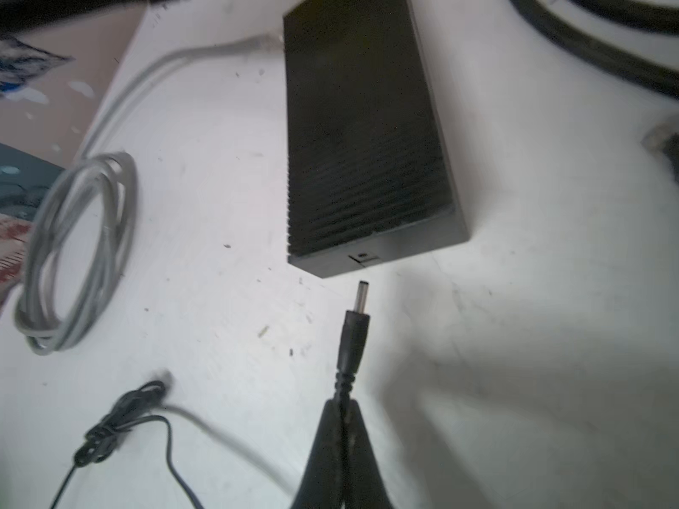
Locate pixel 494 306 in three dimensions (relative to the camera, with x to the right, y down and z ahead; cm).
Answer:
(5.4, 1.7, 9.9)

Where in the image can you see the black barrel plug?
[354, 325]

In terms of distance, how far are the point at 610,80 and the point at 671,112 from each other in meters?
0.020

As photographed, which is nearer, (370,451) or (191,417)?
(370,451)

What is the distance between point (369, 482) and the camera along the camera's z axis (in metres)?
0.062

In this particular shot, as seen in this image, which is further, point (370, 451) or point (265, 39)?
point (265, 39)

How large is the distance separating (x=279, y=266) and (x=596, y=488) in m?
0.139

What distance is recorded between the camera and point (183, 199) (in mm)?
222

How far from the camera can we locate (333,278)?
0.135 m

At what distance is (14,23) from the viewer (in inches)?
3.60

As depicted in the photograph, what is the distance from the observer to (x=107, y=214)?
24.4cm

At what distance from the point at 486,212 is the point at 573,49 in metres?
0.063

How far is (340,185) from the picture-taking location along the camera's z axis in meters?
0.112

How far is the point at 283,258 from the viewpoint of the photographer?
15.4cm

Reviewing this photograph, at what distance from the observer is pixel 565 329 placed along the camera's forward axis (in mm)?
88

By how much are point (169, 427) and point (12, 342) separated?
1.055ft

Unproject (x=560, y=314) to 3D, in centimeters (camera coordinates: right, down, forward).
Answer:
(6.9, 1.8, 8.9)

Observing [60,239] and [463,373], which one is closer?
[463,373]

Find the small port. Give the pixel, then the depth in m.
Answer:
[361, 255], 0.114 m
